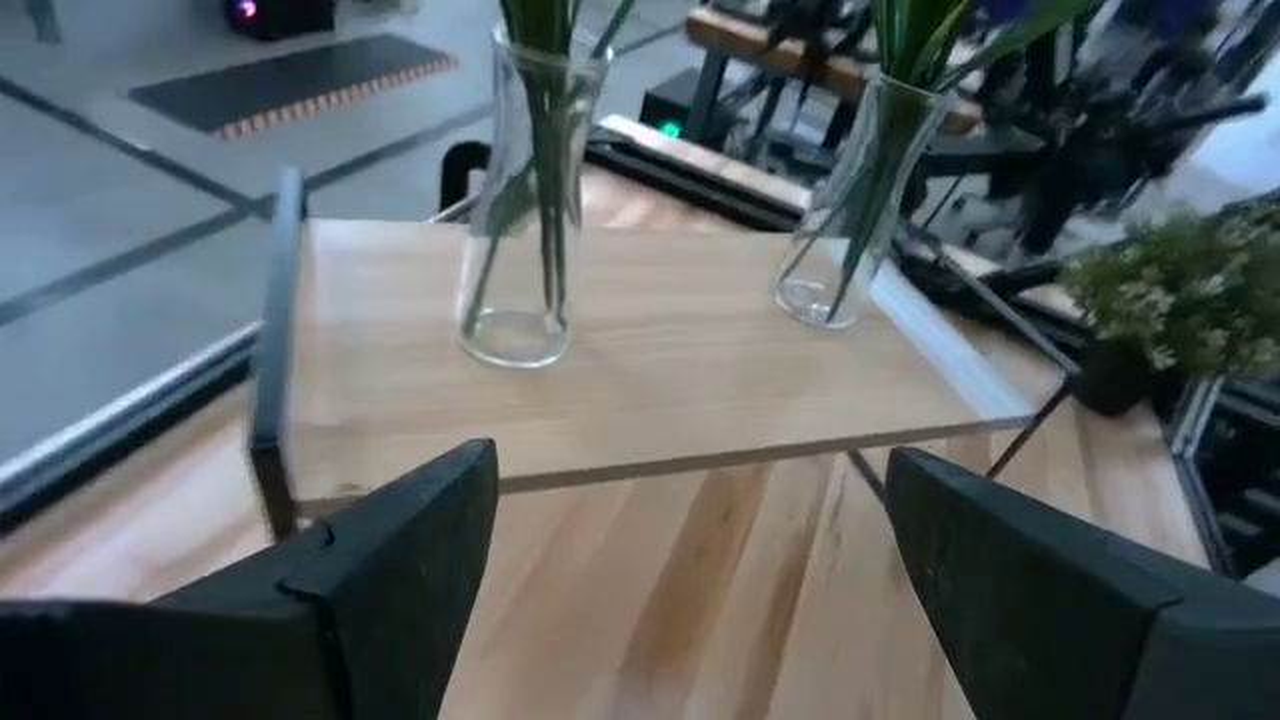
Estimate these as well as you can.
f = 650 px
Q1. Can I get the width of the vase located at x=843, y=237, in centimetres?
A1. 4.5 centimetres.

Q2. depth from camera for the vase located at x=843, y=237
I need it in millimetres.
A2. 372 millimetres.

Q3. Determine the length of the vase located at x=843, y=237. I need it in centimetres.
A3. 14.4 centimetres.

